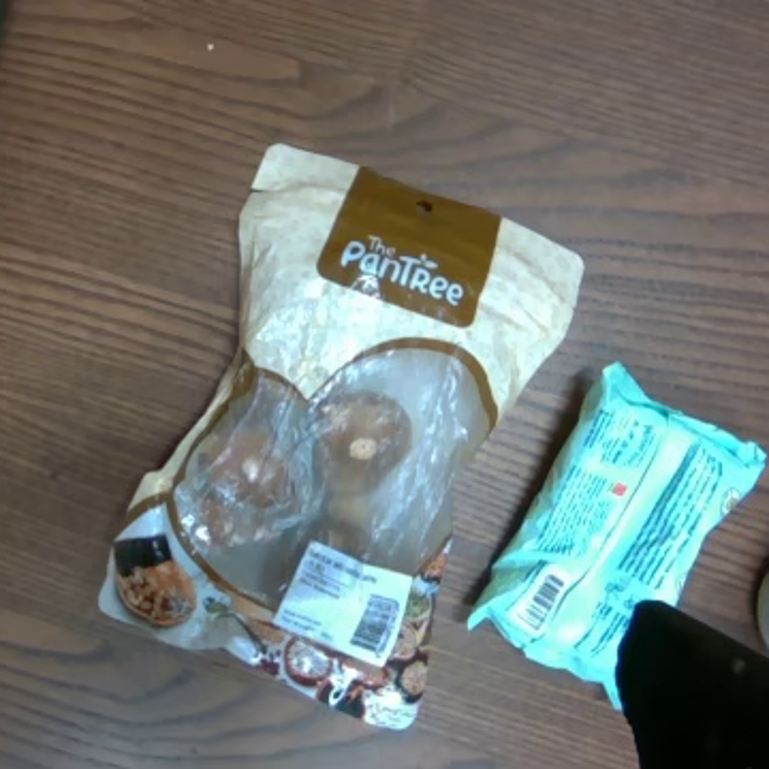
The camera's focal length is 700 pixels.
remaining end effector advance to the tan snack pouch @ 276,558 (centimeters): 15
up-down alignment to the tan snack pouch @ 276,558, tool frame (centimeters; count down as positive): 12
